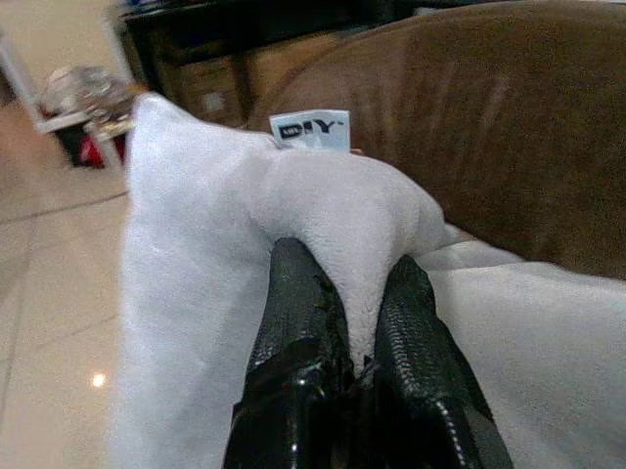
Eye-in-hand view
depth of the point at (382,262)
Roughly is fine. 72 millimeters
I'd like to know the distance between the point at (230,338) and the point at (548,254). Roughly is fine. 625 millimeters
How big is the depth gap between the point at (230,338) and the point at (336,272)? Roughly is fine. 38 millimeters
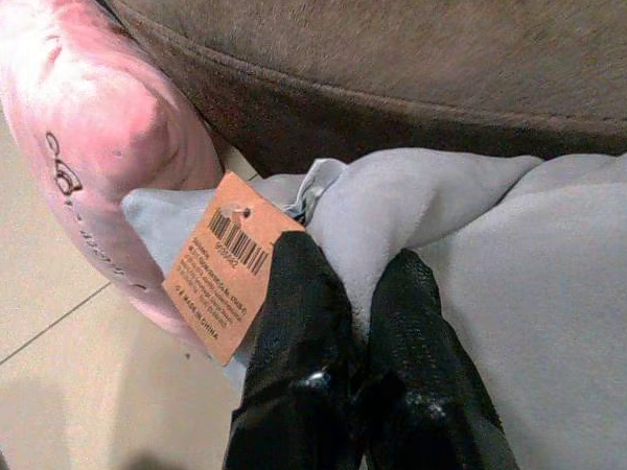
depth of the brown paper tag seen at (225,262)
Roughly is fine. 118 millimeters
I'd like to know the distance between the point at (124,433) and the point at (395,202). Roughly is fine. 564 millimeters
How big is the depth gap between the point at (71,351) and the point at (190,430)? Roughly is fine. 79 millimeters
